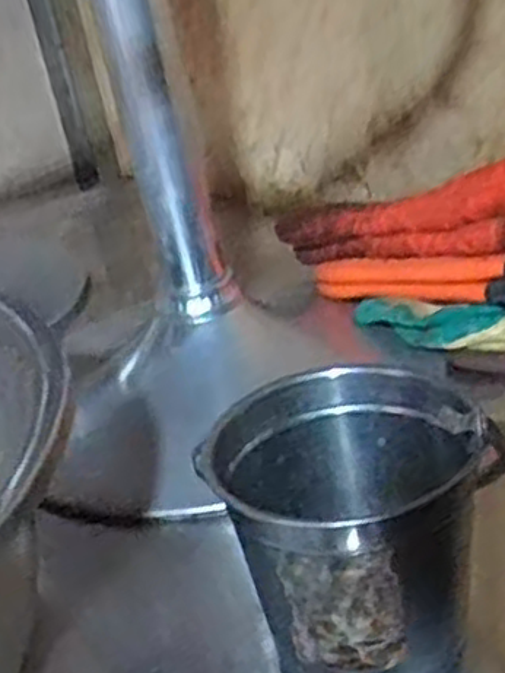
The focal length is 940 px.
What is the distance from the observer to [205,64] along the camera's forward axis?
1.146m

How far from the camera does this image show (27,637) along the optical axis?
1.731 feet

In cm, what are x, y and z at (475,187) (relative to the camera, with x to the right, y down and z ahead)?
(17.4, -11.3, 75.4)

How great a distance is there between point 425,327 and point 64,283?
43.4 centimetres

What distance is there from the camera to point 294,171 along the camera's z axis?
3.597ft

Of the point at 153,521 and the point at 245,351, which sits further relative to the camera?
the point at 245,351

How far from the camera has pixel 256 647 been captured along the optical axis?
0.527 meters

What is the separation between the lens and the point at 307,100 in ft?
3.441

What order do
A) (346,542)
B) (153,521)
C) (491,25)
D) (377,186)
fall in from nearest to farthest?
(346,542) → (153,521) → (491,25) → (377,186)

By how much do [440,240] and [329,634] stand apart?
1.330 ft

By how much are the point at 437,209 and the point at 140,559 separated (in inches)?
14.45

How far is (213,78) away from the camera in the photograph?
3.758ft

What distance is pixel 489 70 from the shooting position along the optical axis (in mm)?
853

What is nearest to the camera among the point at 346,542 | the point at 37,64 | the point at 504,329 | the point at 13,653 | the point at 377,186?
the point at 346,542

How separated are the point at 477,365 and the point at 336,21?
1.323 feet

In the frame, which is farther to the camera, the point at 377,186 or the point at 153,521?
the point at 377,186

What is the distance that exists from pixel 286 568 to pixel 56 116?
1.076m

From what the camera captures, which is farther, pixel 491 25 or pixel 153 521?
pixel 491 25

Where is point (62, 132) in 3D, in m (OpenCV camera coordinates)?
(-0.255, -0.269, 1.409)

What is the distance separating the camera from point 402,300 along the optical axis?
0.778 metres

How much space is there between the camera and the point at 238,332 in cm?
75.3

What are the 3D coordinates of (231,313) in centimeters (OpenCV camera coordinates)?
(-1.5, -1.6, 75.5)

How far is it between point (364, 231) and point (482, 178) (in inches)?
4.33
